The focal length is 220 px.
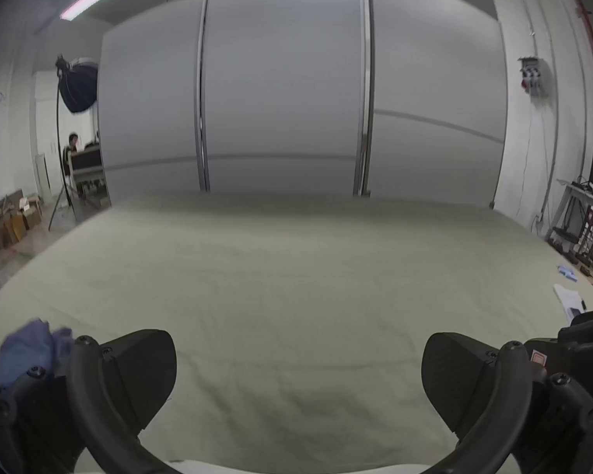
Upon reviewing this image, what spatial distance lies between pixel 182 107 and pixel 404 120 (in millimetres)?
1397

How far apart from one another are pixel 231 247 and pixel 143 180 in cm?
133.1

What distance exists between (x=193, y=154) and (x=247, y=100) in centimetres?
49.2

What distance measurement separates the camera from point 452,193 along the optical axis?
131.6cm

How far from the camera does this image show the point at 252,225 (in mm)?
668

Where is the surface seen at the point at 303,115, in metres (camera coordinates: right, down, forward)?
(0.038, -0.710, 1.159)

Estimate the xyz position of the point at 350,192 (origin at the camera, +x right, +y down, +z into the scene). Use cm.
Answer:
(34.9, -28.5, 136.7)

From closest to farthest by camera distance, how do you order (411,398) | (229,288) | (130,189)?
(411,398), (229,288), (130,189)

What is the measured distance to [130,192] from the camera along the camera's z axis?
4.565 ft

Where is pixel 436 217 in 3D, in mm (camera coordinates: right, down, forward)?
(559, -72, 767)

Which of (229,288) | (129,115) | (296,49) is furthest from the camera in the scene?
(129,115)

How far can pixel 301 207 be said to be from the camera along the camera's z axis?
2.670 feet

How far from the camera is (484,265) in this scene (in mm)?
464

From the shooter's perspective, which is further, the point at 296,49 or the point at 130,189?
the point at 130,189

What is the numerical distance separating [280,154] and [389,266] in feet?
3.37

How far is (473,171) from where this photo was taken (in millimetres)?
1234

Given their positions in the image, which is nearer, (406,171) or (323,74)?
(323,74)

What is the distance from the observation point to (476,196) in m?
1.31

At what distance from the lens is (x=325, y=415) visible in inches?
8.29

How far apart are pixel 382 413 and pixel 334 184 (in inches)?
50.18

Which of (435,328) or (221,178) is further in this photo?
(221,178)

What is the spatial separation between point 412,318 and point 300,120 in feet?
3.90

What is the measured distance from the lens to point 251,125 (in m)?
1.20
